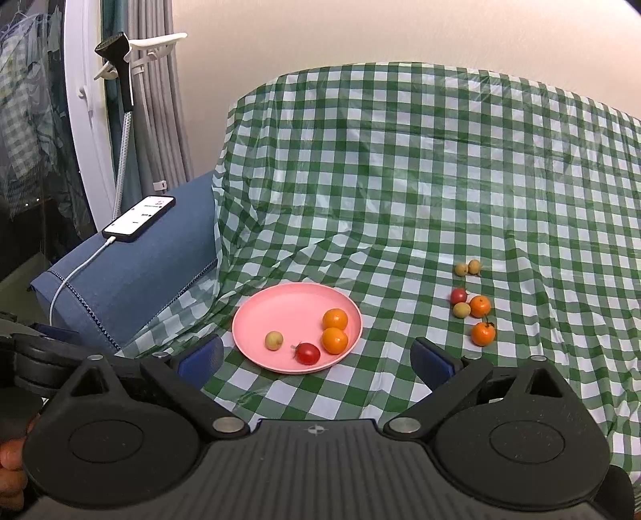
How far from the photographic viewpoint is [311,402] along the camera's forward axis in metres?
0.351

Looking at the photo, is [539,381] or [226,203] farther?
[226,203]

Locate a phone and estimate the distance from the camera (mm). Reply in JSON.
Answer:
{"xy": [139, 218], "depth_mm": 454}

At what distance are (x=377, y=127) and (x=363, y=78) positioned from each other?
144 mm

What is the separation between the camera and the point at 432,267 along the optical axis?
58.5 cm

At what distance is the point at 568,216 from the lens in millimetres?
519

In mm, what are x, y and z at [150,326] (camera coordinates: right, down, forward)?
(-261, 92, 412)

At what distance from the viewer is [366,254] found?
25.15 inches

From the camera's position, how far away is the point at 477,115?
0.590 m

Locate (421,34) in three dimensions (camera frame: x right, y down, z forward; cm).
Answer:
(30.0, -67.7, 62.9)

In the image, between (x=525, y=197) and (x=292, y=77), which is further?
(x=292, y=77)

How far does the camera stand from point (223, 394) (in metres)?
0.359

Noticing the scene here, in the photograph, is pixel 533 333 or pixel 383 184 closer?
pixel 533 333

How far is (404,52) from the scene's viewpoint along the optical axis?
0.676 meters

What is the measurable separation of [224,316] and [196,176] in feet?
2.884

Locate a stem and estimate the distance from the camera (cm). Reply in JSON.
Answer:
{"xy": [490, 325], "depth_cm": 40.3}

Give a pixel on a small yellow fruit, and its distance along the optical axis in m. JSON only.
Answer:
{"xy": [273, 340], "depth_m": 0.420}

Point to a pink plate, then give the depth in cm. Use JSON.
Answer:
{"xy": [281, 312], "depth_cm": 49.1}

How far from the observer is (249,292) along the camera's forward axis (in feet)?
1.776

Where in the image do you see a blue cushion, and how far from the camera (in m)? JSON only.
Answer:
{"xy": [132, 272], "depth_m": 0.394}

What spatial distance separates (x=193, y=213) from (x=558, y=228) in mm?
801

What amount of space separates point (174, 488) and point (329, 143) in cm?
75.8

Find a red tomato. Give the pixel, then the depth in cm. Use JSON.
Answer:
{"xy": [307, 353], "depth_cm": 39.1}
